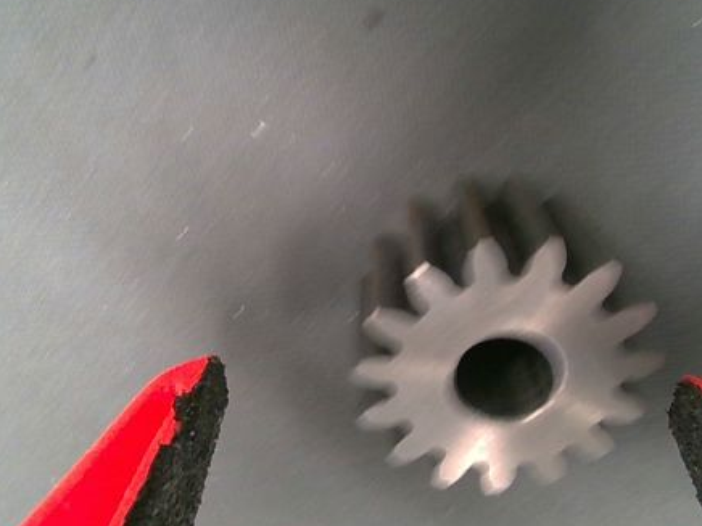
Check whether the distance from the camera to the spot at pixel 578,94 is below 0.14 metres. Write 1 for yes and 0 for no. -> 1
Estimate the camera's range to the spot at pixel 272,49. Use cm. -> 9.0 centimetres
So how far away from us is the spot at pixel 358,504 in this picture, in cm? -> 13.1 centimetres
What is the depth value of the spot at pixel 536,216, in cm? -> 9.2 centimetres
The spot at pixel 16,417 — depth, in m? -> 0.122 metres
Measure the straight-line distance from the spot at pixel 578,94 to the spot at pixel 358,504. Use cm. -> 9.1 centimetres
